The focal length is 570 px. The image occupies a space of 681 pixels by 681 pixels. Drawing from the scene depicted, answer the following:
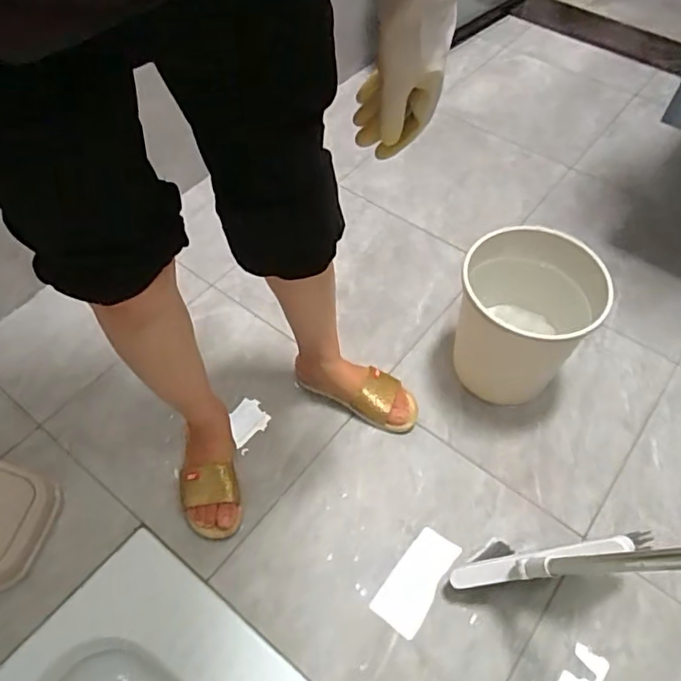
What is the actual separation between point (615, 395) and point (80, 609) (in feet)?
3.095

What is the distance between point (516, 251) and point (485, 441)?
0.343 m

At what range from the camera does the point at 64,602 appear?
81.9 centimetres

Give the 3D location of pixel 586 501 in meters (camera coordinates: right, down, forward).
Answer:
(0.400, 0.262, 0.932)

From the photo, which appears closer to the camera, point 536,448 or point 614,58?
point 536,448

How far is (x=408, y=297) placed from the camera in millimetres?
1176

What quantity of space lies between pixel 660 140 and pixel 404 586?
53.30 inches

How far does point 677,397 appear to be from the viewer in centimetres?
104.4

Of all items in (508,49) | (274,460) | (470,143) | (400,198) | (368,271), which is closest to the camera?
(274,460)

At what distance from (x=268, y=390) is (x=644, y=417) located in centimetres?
67.4

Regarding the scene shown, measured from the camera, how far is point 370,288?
1202mm

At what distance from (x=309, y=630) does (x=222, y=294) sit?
0.646 metres

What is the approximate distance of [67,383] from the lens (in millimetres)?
1047

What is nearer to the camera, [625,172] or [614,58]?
[625,172]

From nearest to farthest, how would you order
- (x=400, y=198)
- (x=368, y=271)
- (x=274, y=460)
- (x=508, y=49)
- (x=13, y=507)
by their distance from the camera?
1. (x=13, y=507)
2. (x=274, y=460)
3. (x=368, y=271)
4. (x=400, y=198)
5. (x=508, y=49)

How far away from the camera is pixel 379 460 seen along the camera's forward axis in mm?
958

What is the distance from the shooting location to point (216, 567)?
852mm

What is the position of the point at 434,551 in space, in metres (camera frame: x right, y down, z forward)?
(0.142, 0.318, 0.866)

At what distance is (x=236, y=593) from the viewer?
82.6 cm

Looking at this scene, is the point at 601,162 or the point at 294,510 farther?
the point at 601,162

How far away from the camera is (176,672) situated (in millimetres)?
769

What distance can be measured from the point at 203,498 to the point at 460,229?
0.813 m

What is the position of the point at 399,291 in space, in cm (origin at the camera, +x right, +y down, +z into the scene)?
(12.2, -10.1, 118.5)
